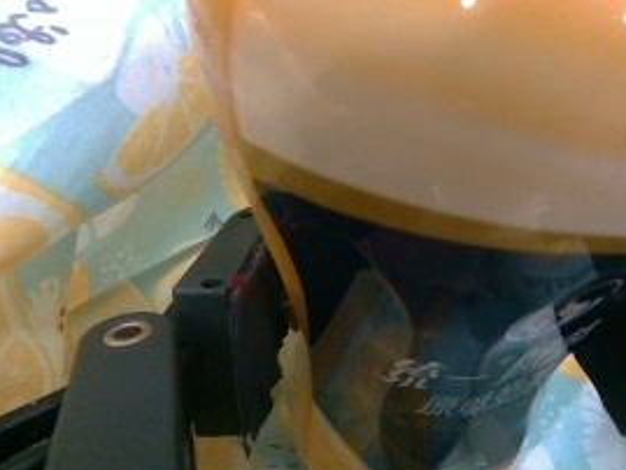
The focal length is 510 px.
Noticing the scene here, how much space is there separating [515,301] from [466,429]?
0.03 metres

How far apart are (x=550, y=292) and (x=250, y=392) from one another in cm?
4.8

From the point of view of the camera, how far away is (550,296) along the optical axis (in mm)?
61

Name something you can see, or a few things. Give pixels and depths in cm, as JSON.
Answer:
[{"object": "bottle", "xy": [513, 73], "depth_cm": 4.5}]

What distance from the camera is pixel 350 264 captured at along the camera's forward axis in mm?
64

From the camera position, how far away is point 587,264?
57mm

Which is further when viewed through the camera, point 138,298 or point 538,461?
point 138,298

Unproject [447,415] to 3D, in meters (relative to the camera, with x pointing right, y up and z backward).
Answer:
(0.020, -0.027, -0.075)

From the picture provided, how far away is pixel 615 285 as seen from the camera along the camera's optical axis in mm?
63

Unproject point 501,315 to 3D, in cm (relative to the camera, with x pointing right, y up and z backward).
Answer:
(2.4, -1.0, -6.2)

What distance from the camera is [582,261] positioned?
0.187 ft

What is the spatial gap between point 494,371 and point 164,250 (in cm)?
11.5

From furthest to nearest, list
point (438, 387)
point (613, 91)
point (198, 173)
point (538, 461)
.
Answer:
point (198, 173), point (538, 461), point (438, 387), point (613, 91)

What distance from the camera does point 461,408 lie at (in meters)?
0.07

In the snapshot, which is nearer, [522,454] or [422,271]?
[422,271]

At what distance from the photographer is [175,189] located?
15.3 centimetres

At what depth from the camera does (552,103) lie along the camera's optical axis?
45mm

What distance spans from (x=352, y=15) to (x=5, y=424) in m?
0.07
